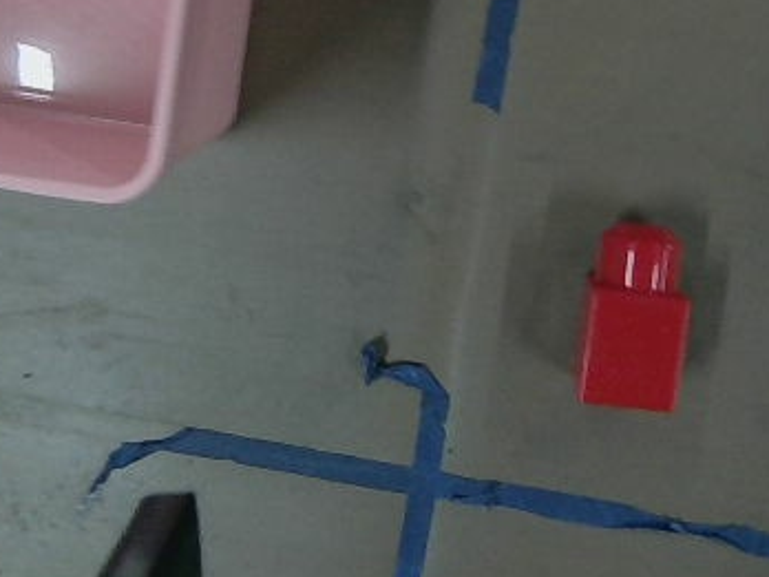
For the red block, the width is three centimetres.
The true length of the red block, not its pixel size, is six centimetres.
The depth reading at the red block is thirty-two centimetres.
